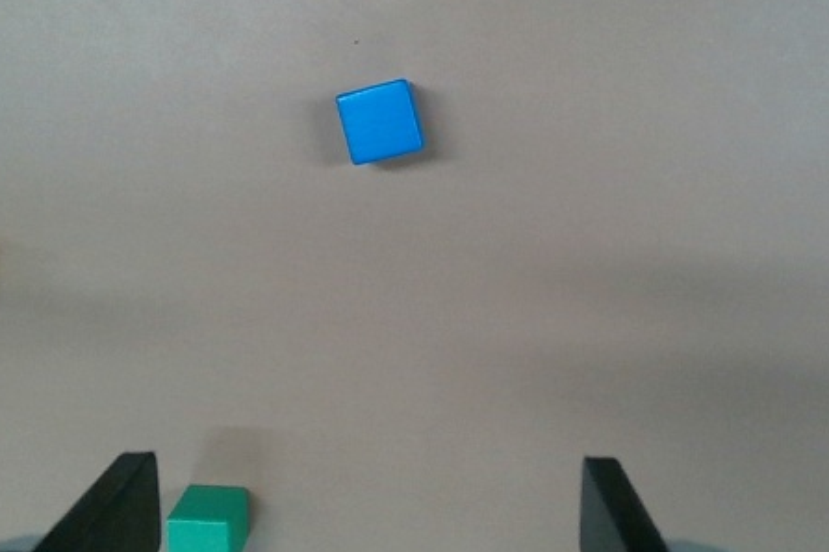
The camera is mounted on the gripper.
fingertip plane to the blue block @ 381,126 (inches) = 13.3
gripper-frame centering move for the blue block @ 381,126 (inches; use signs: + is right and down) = [-0.6, -3.2]
